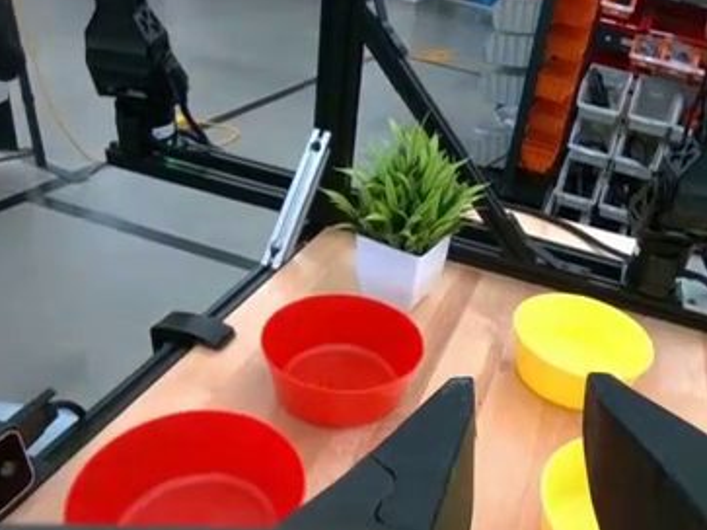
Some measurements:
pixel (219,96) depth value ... 314.7 cm.
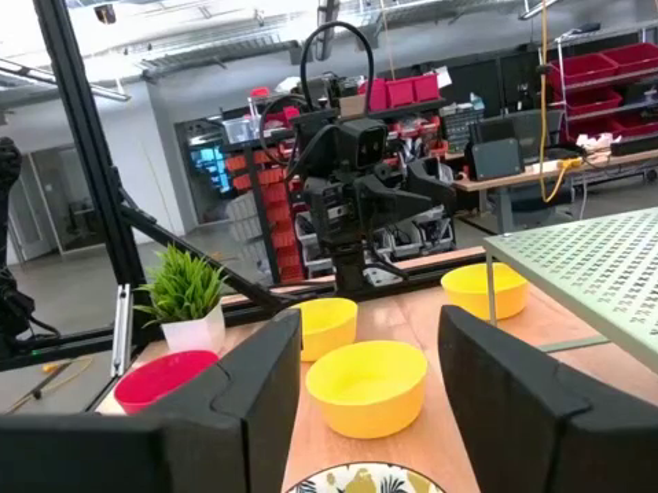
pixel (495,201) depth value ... 266.7 cm.
